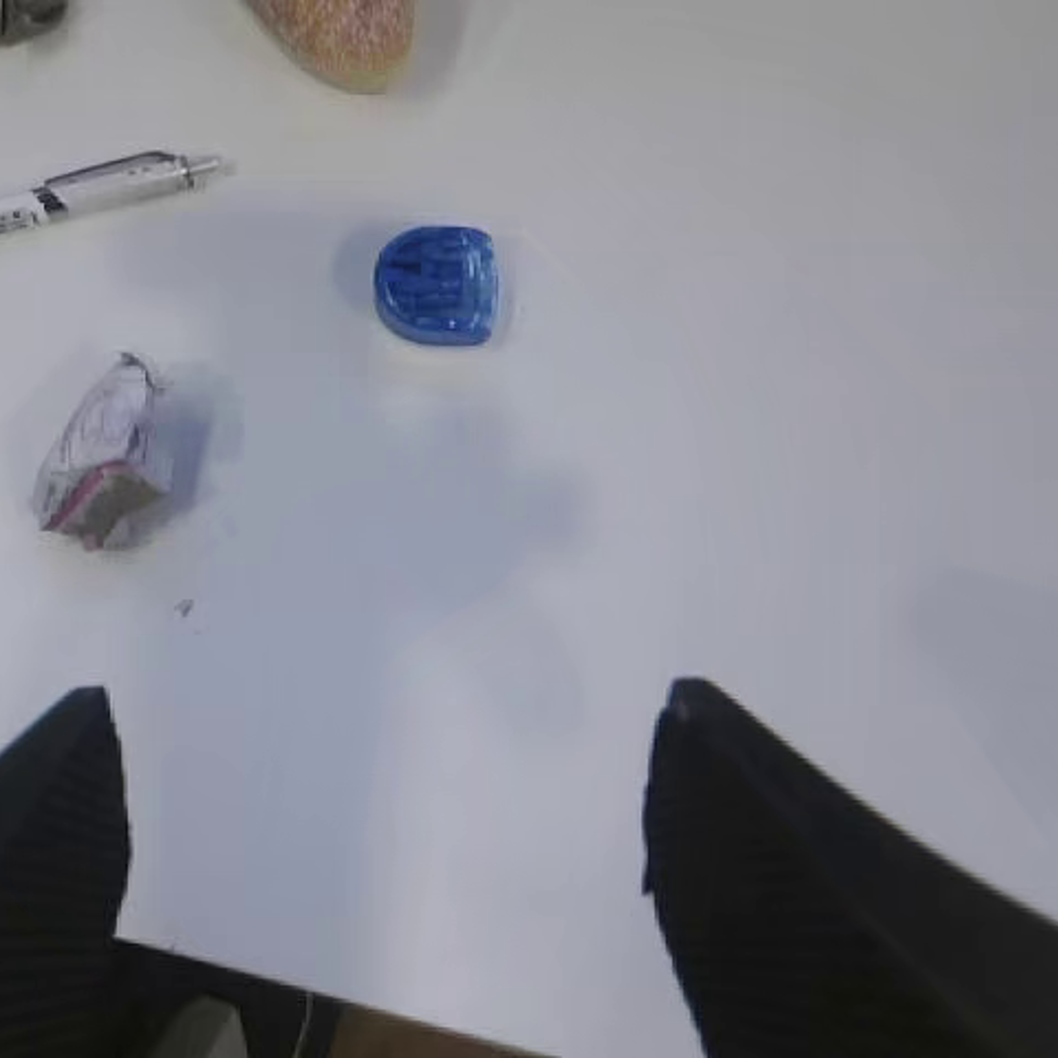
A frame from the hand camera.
is the blue sharpener at (441, 285) over 0.8 inches wide
Answer yes or no.
yes
